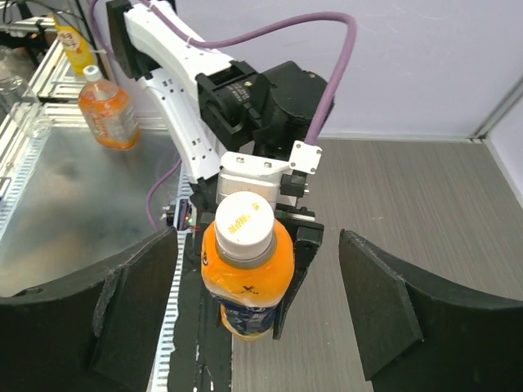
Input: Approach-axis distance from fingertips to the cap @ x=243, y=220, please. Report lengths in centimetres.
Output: Around 1.2 centimetres
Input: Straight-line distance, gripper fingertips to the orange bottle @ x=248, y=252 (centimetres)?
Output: Around 2.0 centimetres
